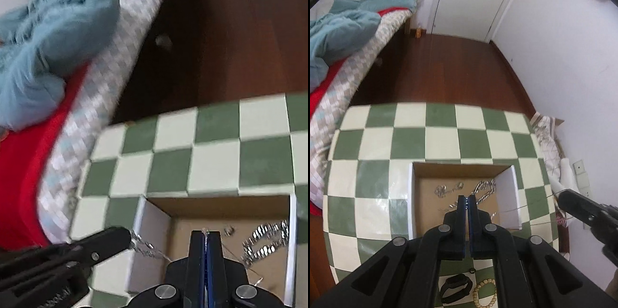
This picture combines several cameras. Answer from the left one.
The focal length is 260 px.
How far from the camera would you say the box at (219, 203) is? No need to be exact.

0.29 meters

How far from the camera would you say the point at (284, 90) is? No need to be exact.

0.93 meters

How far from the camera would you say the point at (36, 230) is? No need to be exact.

0.52 meters

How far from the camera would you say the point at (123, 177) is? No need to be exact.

0.46 meters

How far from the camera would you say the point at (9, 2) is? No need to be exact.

1.93 meters

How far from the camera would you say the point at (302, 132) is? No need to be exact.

0.33 meters

